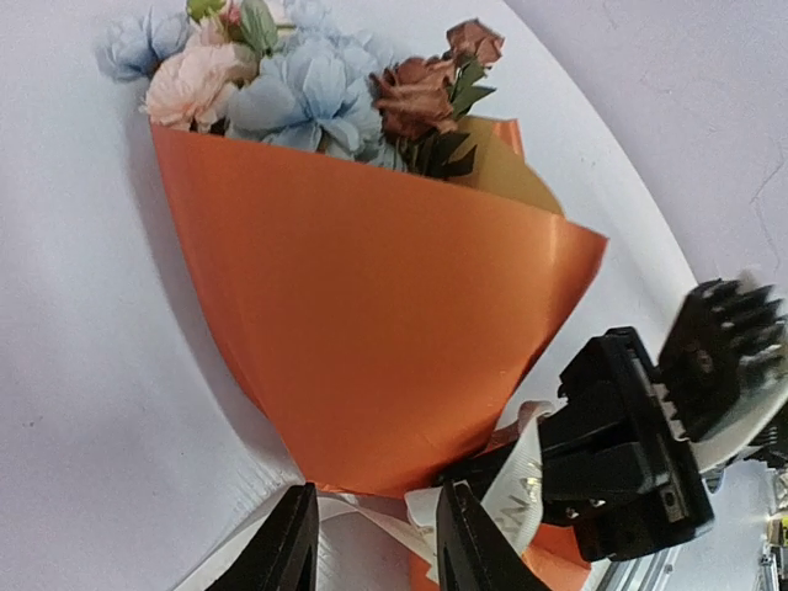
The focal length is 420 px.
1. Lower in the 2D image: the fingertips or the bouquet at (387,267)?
the fingertips
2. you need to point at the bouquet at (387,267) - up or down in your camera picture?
up
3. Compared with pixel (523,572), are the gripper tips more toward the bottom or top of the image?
top
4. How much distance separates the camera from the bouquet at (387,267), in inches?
about 5.1 inches
